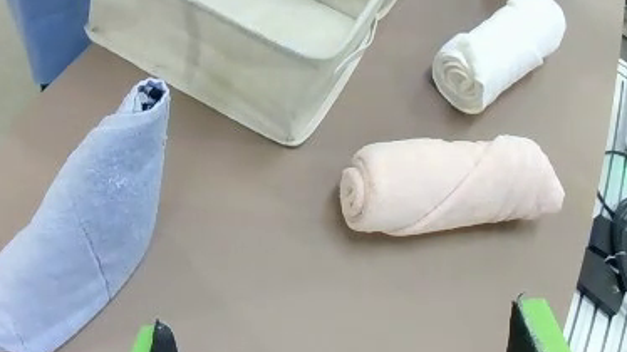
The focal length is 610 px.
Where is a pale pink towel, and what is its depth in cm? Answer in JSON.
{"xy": [406, 186], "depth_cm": 54.1}
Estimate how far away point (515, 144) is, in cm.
59.0
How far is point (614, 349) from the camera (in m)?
0.740
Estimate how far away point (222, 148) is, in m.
0.608
